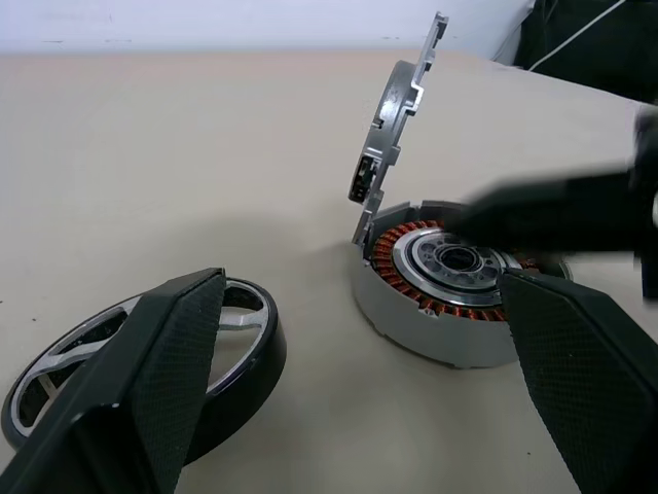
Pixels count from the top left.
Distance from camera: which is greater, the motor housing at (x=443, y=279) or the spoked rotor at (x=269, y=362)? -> the motor housing
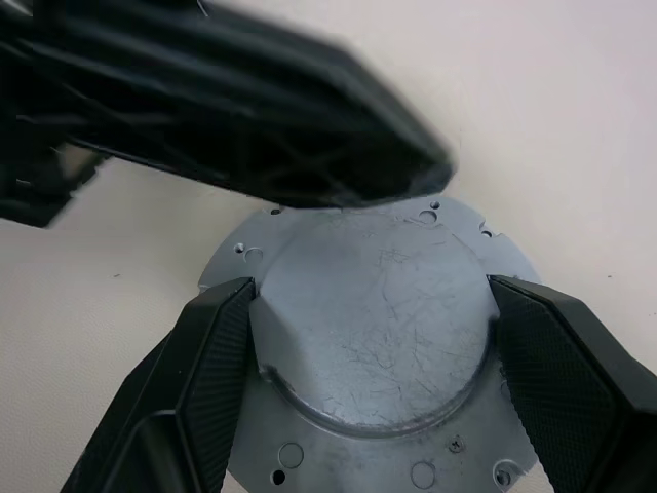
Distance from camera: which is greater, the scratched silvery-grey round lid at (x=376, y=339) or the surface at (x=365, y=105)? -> the scratched silvery-grey round lid at (x=376, y=339)
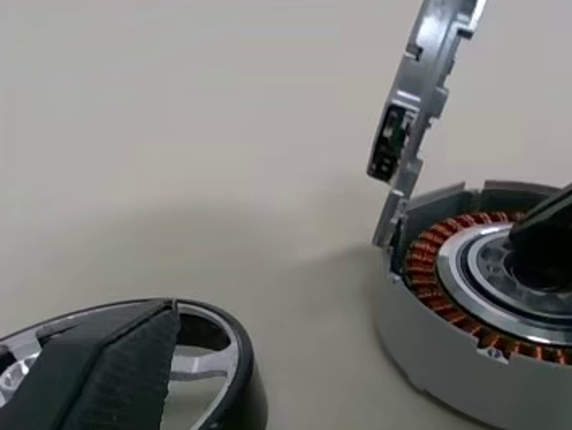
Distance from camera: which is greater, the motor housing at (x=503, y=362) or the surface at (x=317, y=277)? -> the surface at (x=317, y=277)
